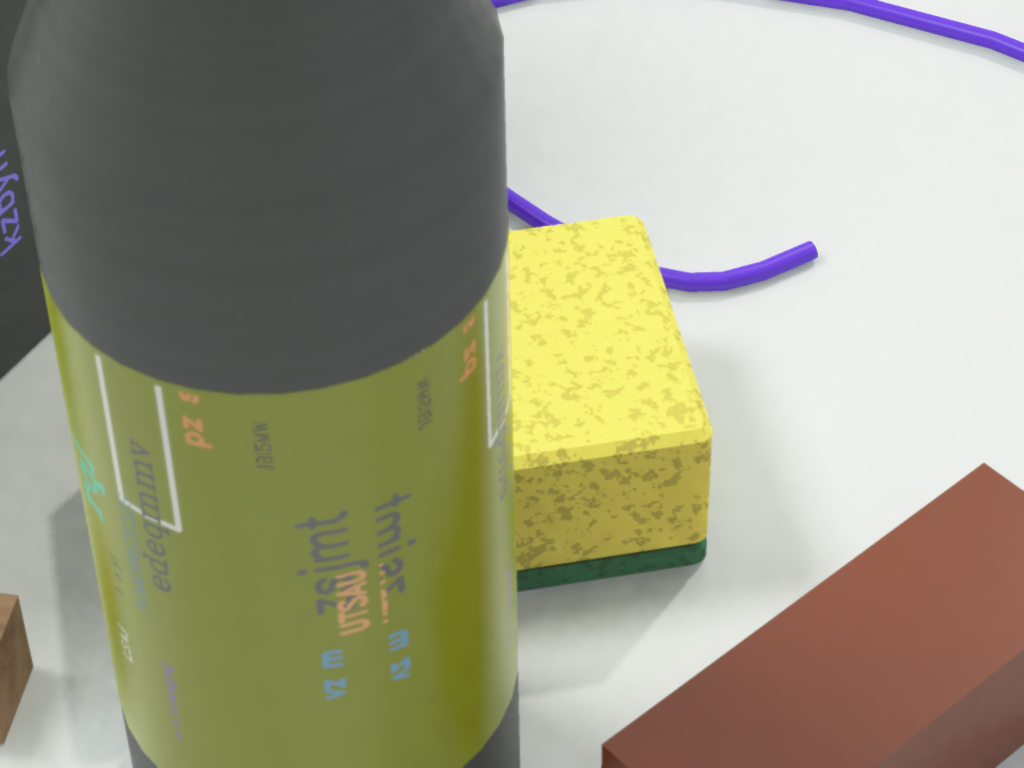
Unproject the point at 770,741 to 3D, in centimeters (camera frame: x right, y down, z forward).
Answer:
(4.8, 6.7, 52.6)

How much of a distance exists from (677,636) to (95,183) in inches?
8.64

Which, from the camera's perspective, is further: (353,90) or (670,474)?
(670,474)

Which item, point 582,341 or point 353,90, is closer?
point 353,90

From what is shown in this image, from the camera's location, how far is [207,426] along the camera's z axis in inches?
17.21

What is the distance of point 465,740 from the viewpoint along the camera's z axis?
1.682 ft

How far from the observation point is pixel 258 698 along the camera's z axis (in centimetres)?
48.4

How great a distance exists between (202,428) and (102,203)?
4.4 cm

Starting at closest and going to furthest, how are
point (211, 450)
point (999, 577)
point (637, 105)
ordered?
point (211, 450)
point (999, 577)
point (637, 105)

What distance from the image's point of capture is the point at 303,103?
400 millimetres

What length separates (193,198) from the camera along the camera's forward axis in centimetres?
40.5

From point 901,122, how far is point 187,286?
1.075ft

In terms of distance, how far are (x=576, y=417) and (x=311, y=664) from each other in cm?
11.9

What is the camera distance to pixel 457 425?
0.46 meters

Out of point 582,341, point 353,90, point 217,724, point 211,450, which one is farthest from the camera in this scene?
point 582,341

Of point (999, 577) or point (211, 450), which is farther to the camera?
point (999, 577)

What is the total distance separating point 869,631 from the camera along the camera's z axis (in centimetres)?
54.4

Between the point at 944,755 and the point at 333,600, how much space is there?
14.0 cm

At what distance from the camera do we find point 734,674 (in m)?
0.54

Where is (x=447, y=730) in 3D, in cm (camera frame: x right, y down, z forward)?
(-1.2, 6.2, 50.6)

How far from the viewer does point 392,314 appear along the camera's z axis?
16.82 inches

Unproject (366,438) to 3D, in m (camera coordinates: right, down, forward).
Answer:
(-0.023, 0.009, 0.442)

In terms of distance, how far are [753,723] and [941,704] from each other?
36 mm
